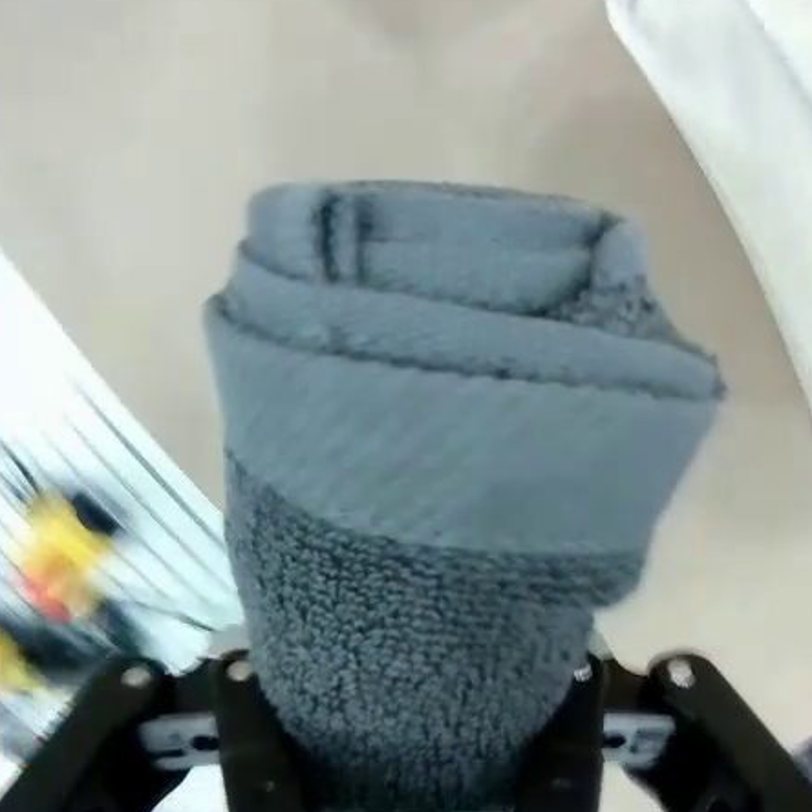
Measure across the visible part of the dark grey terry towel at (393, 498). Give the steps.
Physical size ≈ 5.9 cm
Edges: (229, 503), (671, 490)
Apparent size = √((671 - 229)² + (503 - 490)²) = 442 px
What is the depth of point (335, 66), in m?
0.270
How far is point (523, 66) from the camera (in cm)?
26.9
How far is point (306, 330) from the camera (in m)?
0.076
